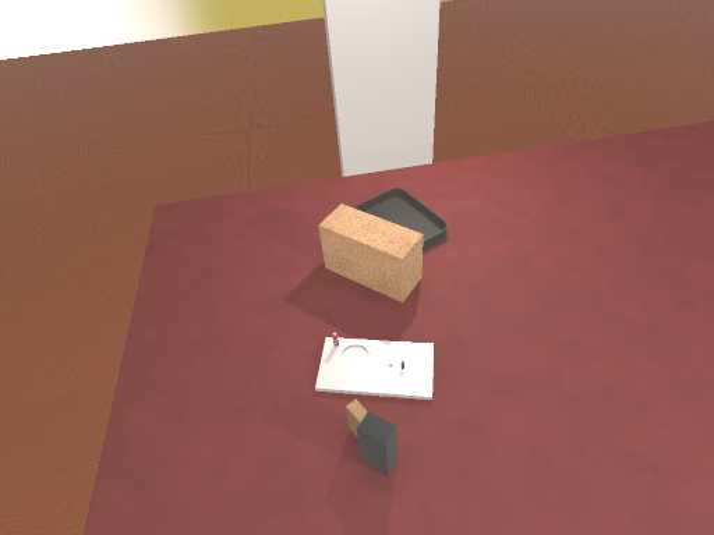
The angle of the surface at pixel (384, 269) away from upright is 0°.
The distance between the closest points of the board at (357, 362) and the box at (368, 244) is 3.6 in.
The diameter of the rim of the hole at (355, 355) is 1.8 in.
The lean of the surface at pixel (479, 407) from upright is 90°.
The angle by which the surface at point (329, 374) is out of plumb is 90°.
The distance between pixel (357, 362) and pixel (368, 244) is 7.8 in.
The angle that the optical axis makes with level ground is 46°.
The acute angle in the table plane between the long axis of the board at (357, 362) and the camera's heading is 79°.
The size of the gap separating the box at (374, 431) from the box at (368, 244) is 10.5 in.
